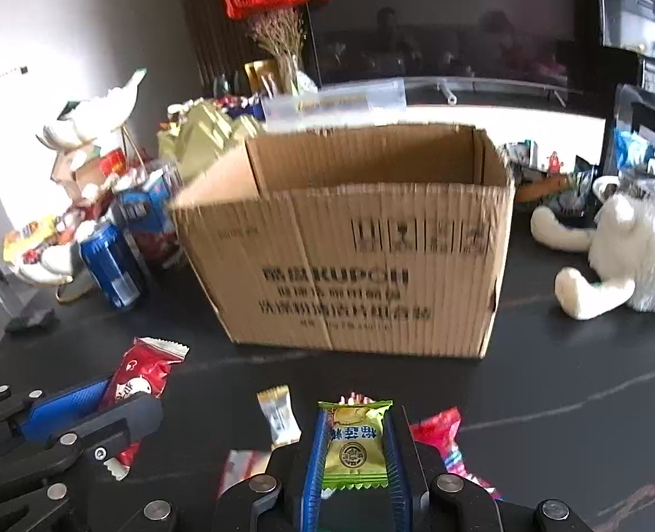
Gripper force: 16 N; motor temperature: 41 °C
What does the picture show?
A gripper with a small snack packet in front of an open cardboard box on a dark table, with assorted clutter around it.
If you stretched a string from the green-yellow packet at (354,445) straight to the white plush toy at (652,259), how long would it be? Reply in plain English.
The distance is about 12.9 inches.
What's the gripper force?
16 N
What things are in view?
Cardboard box, snack packets, blue can, white plush, dried flowers, screen
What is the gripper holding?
A green-yellow snack packet
